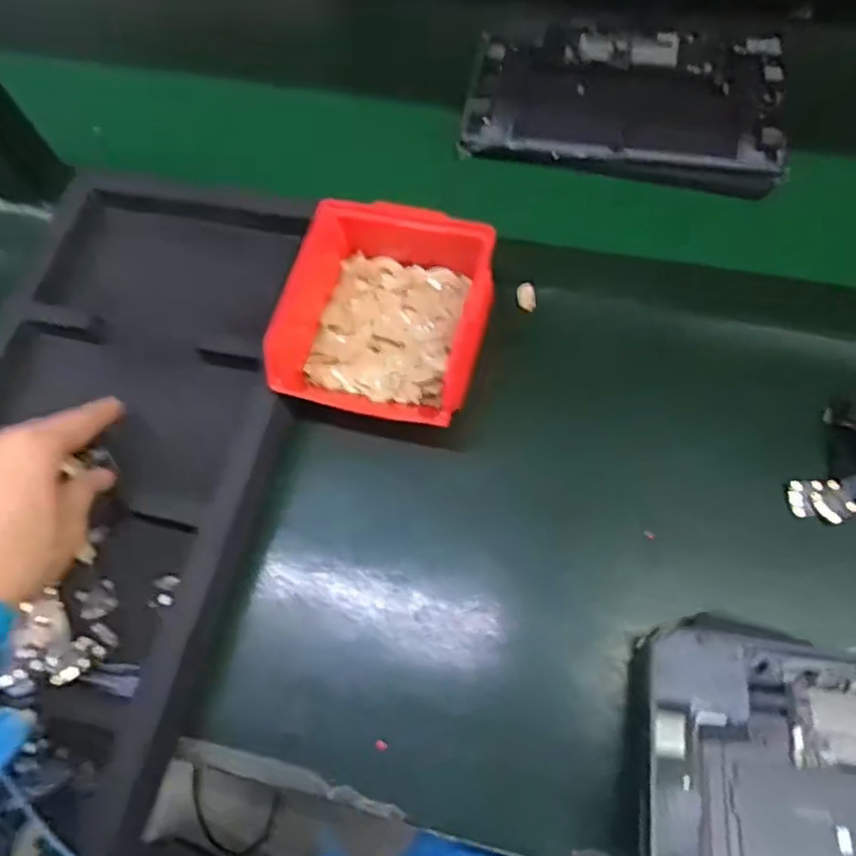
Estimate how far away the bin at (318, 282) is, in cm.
44.7
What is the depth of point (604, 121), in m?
0.549
